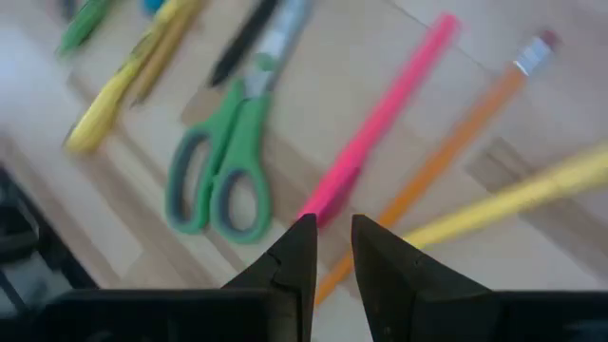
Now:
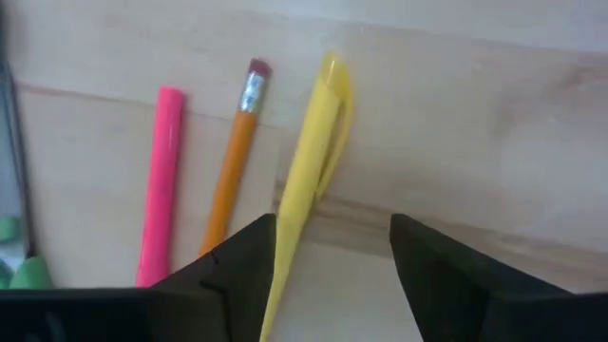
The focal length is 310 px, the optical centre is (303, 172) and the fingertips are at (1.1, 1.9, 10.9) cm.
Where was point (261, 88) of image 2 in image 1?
[543, 57]
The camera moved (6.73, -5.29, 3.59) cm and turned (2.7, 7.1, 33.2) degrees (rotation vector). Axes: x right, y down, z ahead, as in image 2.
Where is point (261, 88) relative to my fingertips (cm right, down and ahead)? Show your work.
In image 1: (543, 57)
Lens distortion: small
Corrected for the turn = (543, 57) rotated by (-2.7, -7.1, -33.2) degrees = (398, -12)
Shift in x = 398 - 261 = 137 px
Pixels from centre = 398 - 303 = 95 px
Depth = (focal length * move right - pixels from centre * move ahead) / shift = (310 * 6.73 - 95 * 3.59) / 137 = (2086.3 - 341.05) / 137 = 1745.25 / 137 = 12.7 cm
Right of the camera = (x - centre x) * depth / focal length = (261 - 303) * 12.7 / 310 = -1.7 cm
Down from the camera = (y - centre y) * depth / focal length = (88 - 172) * 12.7 / 310 = -3.4 cm
Offset = (right, down, depth) - fingertips = (-1.7, -3.4, 12.7) - (1.1, 1.9, 10.9) = (-2.8, -5.3, 1.8) cm
Is that point where the fingertips would close? no
